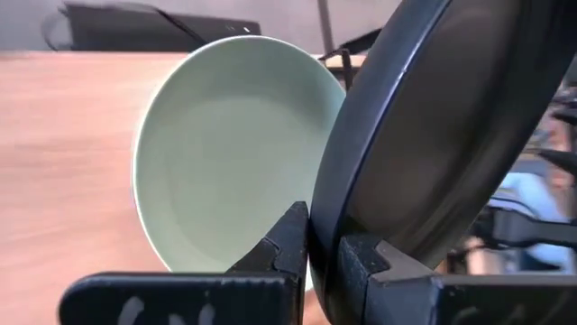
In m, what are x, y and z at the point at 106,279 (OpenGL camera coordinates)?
(-0.022, -0.013, -0.034)

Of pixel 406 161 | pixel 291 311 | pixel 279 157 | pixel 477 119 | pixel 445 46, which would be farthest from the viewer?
pixel 279 157

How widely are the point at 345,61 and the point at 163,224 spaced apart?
0.215 meters

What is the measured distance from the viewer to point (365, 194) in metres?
0.125

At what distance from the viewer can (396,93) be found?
6.8 centimetres

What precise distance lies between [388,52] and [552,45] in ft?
0.474

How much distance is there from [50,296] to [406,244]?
0.222 metres

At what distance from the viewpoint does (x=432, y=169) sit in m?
0.158

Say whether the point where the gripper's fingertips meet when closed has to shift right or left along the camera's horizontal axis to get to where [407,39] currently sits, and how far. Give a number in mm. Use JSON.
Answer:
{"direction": "right", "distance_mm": 17}

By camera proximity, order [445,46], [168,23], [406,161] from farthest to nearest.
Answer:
[168,23]
[406,161]
[445,46]

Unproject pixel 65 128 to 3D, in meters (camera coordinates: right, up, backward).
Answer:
(-0.142, 0.023, -0.183)

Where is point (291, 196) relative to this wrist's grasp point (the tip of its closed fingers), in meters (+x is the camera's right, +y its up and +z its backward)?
(-0.009, -0.008, -0.149)

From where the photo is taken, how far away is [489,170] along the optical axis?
7.47 inches

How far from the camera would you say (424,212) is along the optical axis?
176 mm

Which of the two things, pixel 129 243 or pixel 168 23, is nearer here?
pixel 129 243

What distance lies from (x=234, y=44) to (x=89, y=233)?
0.527 ft

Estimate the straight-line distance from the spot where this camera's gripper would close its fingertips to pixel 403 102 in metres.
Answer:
0.055

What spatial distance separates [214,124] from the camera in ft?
0.708

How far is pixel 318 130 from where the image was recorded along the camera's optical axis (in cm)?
27.1

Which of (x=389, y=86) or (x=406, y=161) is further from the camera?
(x=406, y=161)

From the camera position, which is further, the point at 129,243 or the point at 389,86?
the point at 129,243

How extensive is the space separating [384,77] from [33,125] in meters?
0.206

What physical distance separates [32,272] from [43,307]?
0.077 feet

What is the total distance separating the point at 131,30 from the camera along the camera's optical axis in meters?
0.313

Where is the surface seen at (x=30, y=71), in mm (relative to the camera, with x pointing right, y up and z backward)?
(-156, 56, -173)

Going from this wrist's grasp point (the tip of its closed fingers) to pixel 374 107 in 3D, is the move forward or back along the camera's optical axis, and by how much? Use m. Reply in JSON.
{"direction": "back", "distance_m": 0.039}

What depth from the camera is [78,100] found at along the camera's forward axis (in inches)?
7.33
